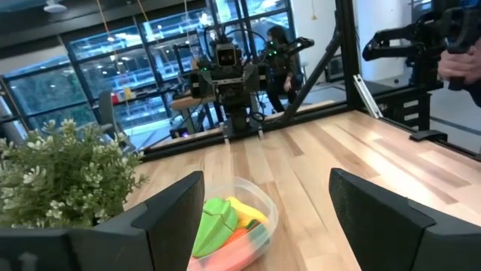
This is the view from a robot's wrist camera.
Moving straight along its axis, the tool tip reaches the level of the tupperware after 12.0 cm.
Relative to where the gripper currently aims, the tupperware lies 2.0 cm to the left and 16.8 cm down.
